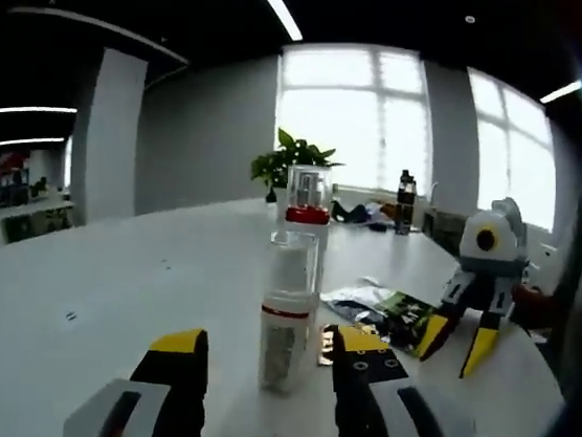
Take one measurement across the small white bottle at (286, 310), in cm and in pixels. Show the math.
Actual size ≈ 3.0 cm
Edges: (261, 310), (313, 312)
Size in the image = √((313 - 261)² + (312 - 310)²) = 52 px
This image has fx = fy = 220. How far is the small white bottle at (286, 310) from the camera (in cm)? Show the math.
Depth = focal length × actual size / size in the image = 220 × 3.0 / 52 = 12.7 cm
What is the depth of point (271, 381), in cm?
13.2
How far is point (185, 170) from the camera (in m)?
2.80
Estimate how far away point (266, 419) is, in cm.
11.3
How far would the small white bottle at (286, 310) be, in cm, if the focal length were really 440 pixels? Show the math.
Depth = focal length × actual size / size in the image = 440 × 3.0 / 52 = 25.4 cm
